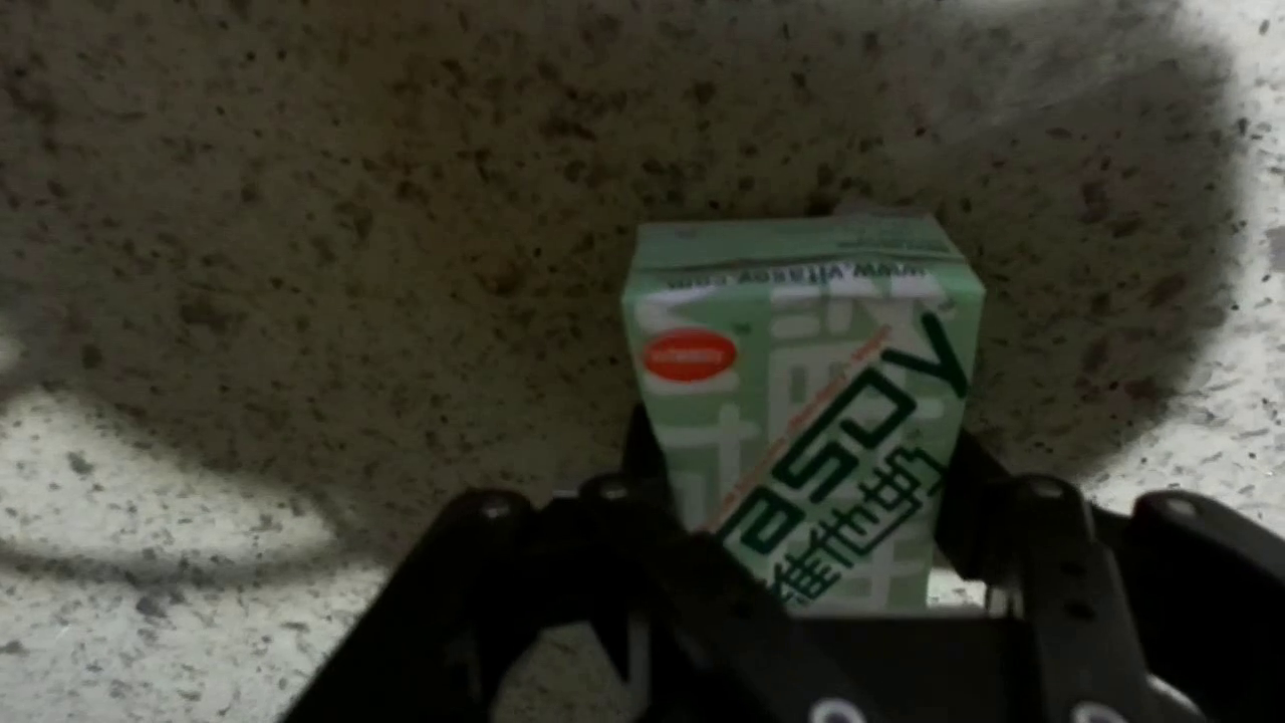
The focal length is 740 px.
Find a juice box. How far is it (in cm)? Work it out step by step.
Pixel: (800, 317)
Endpoints: (652, 425), (964, 403)
Size in the image = √((964 - 652)² + (425 - 403)²) = 313 px
Physical size ≈ 5.8 cm
Distance = focal length · physical size / size in the image = 740 · 5.8 / 313 = 13.7 cm
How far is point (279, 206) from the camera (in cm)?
17.2
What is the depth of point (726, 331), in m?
0.130
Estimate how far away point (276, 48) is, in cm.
15.6
